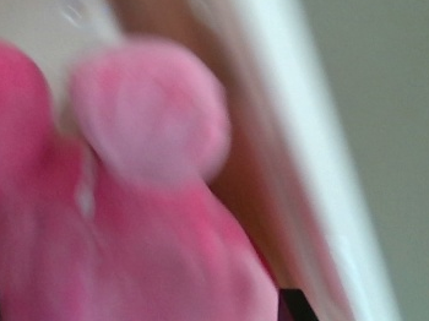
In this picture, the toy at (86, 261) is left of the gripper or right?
left
